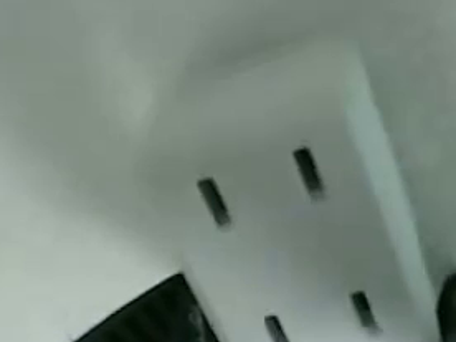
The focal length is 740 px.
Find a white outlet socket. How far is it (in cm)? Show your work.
Position in the image: (291, 195)
Edge pixels: (186, 278), (410, 203)
Apparent size = sqrt((410 - 186)**2 + (278 - 203)**2) = 236 px
Actual size ~ 3.4 cm
Depth = focal length * actual size / apparent size = 740 * 3.4 / 236 = 10.7 cm
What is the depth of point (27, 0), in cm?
10.0
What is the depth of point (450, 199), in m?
0.107
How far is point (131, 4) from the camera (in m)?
0.098
